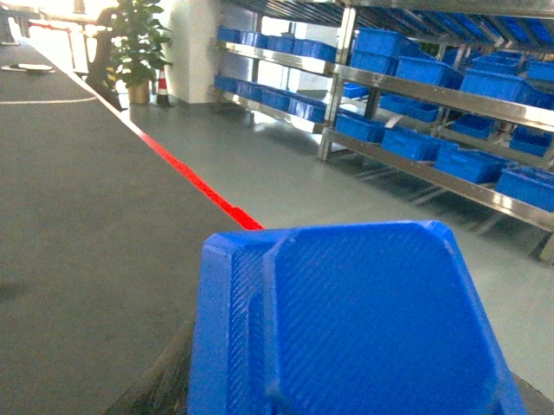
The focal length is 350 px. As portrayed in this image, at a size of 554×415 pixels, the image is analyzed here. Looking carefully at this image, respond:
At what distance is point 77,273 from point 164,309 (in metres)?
0.151

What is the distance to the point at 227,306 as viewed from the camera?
2.86 inches

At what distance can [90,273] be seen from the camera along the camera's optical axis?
1.660 feet

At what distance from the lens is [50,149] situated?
0.897 meters

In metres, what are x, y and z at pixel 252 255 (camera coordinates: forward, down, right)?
(0.077, 0.009, -0.007)

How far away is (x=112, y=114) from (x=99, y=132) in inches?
7.27

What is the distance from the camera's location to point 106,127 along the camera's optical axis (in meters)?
1.096

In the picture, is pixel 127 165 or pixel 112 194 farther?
pixel 127 165

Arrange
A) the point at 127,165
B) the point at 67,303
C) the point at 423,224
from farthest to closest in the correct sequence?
the point at 127,165
the point at 67,303
the point at 423,224

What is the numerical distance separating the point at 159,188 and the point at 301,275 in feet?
2.527

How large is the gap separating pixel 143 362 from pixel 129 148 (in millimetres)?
733

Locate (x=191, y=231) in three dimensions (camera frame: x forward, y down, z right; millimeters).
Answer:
(644, 28, -172)

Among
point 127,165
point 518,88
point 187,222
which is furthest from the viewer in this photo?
point 518,88

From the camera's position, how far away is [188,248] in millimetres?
594

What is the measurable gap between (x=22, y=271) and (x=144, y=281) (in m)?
0.167

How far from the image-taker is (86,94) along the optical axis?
1419 millimetres

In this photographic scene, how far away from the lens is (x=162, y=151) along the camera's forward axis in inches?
38.27

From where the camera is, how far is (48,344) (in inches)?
15.40

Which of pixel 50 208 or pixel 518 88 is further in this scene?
pixel 518 88

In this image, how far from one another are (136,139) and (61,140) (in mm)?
191

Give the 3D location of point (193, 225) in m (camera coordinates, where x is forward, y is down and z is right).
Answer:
(0.664, 0.018, -0.174)

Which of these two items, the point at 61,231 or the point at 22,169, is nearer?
the point at 61,231

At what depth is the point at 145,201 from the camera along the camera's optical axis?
0.721m
